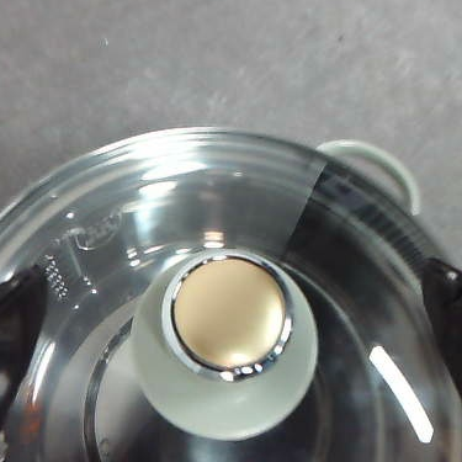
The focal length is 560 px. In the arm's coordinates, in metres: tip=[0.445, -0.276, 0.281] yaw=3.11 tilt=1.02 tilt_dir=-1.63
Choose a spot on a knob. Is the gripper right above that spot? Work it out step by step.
Knob: at (227, 344)
Where the gripper would land: (227, 373)
Offset right in the image ≈ 0.000 m
Offset up in the image ≈ 0.010 m
Image right, in the arm's axes = (cos(yaw), sin(yaw)) = (cos(3.11), sin(3.11)) = (-1.000, 0.032)
Image up, in the arm's axes = (-sin(yaw), cos(yaw)) = (-0.032, -1.000)
Move = offset right × image right + offset up × image up = 0.000 × (-1.000, 0.032) + 0.010 × (-0.032, -1.000) = (0.000, -0.010) m
New position = tip + move = (0.445, -0.276) + (0.000, -0.010) = (0.445, -0.286) m
Length of the move = √(0.000² + (-0.010)²) = 0.010 m
Lined up (within 0.02 m)? 0.010 < 0.02, so yes
